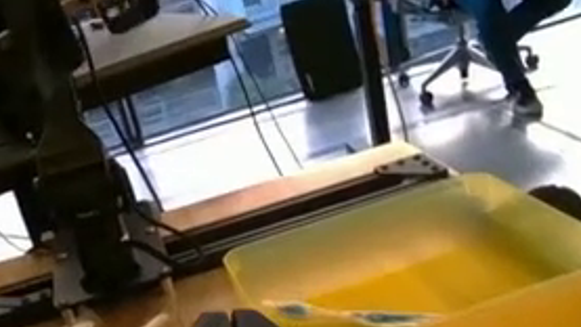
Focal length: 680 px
1. Is the point at (294, 76) at less than 2 m from the camera?
no
2. Which is nearer to us in this shot, the point at (250, 51) or the point at (143, 325)?
the point at (143, 325)
3. Along the viewing direction, how far away is the point at (34, 321)?
0.661 m
4. Depth of the point at (426, 122) from the viewer?
3.454 m
5. How far off is the point at (103, 323) from whoever took this picture?
0.637 m
